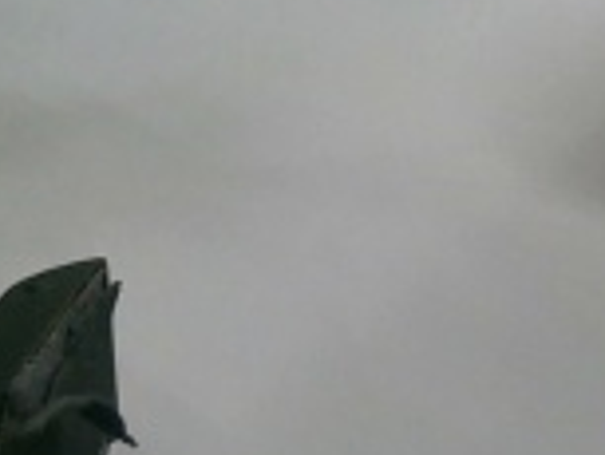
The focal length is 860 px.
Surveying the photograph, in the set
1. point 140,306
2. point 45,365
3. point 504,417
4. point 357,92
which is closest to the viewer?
point 45,365

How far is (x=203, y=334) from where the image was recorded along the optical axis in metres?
0.25

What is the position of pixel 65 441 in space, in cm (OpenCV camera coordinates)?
(-2.3, 2.1, 8.1)

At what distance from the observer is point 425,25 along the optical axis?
32.6 centimetres

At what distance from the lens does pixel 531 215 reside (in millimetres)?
252

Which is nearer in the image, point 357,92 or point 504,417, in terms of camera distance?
point 504,417

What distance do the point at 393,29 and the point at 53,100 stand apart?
0.446 feet

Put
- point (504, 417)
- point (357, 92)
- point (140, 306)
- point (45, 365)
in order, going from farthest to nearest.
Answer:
point (357, 92), point (140, 306), point (504, 417), point (45, 365)

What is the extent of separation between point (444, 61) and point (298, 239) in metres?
0.09

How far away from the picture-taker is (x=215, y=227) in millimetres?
276

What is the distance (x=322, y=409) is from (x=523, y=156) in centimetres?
10.5

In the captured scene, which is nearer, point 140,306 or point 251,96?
point 140,306

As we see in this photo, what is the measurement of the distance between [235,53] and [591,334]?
0.600ft

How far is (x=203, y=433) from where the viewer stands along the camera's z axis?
224 millimetres

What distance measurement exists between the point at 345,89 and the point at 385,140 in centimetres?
3.3

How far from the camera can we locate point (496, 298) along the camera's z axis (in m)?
0.23

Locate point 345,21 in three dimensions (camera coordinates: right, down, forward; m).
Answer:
(0.017, -0.079, 0.339)

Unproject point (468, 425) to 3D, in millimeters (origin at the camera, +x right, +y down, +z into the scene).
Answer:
(41, 49, 209)

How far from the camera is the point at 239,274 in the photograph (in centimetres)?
25.9

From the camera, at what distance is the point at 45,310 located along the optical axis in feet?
0.29

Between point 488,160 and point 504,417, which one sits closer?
point 504,417

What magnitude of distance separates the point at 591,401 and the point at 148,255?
0.461 feet

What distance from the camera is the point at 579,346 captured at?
21.8 cm
